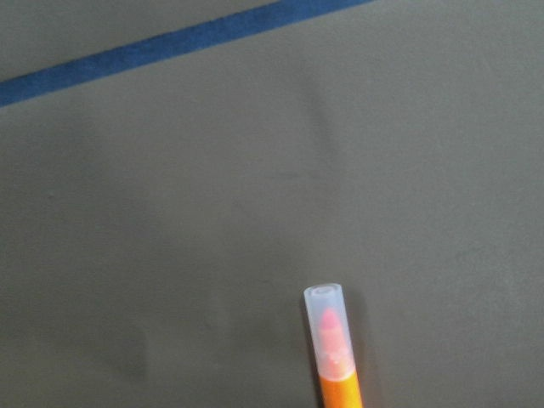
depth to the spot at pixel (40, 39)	16.3 cm.
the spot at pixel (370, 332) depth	17.2 cm.
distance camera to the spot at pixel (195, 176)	16.8 cm.
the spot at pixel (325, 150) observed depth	16.5 cm.
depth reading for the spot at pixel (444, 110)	16.3 cm.
